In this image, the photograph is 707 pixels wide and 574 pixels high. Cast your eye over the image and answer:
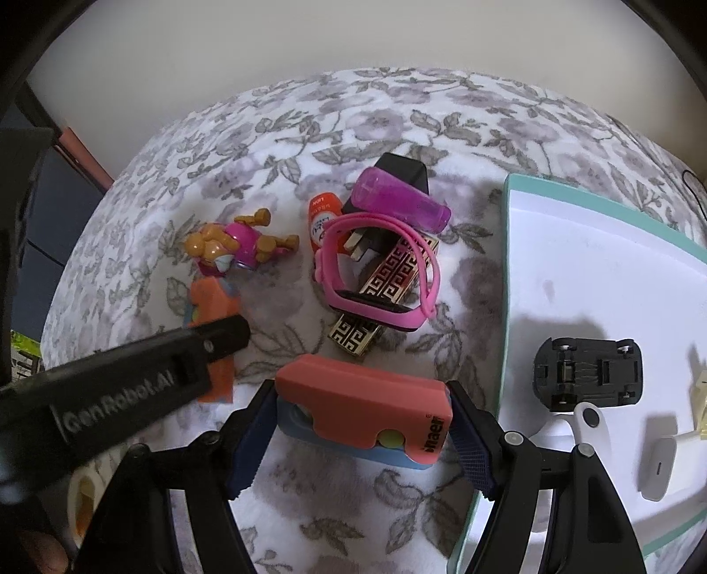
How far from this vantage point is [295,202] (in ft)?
0.663

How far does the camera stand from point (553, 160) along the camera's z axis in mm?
167

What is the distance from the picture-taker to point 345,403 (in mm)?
92

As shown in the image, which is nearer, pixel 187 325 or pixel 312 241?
pixel 187 325

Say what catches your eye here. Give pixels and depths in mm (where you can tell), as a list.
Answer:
- purple tube (398, 201): 118 mm
- black toy car (588, 373): 91 mm
- white fob (659, 468)
- black plug adapter (402, 175)
- white tag (590, 417)
- teal-rimmed white tray (510, 274)

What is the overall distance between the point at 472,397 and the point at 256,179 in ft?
0.836

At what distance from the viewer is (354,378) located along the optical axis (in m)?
0.097

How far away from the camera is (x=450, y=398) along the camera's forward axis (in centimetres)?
9.4

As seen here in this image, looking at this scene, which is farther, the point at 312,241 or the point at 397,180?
the point at 312,241

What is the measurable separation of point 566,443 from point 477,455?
0.276ft

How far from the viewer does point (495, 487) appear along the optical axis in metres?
0.057

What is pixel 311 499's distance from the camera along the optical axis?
122 mm

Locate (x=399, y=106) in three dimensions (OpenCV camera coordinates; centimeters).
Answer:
(4.5, -22.3, 23.2)

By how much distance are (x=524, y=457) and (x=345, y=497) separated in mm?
99

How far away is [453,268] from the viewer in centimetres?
15.4

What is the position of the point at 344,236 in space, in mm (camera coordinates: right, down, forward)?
(-8, -40, 143)

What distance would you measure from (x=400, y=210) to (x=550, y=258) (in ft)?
0.340

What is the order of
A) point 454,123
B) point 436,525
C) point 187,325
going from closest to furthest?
point 436,525
point 187,325
point 454,123
